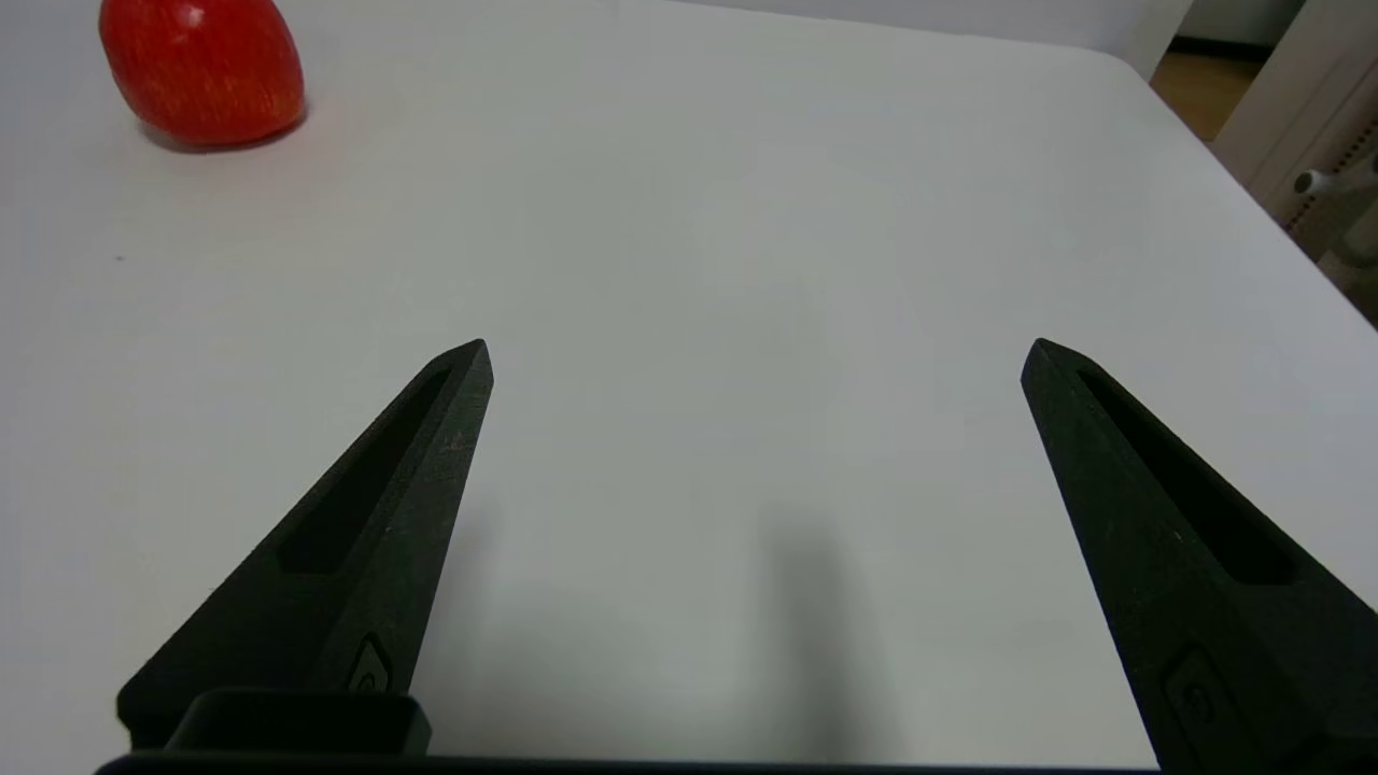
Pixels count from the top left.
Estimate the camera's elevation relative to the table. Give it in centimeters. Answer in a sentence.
It's 18.3 cm up.
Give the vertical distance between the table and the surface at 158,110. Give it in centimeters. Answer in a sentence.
Its height is 2.4 cm.
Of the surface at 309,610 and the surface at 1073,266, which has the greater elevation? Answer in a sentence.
The surface at 309,610 is higher.
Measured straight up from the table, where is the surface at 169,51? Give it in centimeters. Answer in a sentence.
It's 4.9 cm up.
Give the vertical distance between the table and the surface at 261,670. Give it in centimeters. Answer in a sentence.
It's 11.7 cm up.
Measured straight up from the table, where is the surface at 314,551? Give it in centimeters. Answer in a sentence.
It's 11.1 cm up.
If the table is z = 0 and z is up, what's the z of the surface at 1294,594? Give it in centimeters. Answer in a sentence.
Its height is 12.3 cm.
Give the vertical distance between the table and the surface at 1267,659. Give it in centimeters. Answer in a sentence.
Its height is 12.4 cm.
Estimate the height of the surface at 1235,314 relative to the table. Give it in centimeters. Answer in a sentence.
It's 0.0 cm up.
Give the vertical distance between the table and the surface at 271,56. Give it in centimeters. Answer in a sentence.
It's 3.9 cm up.
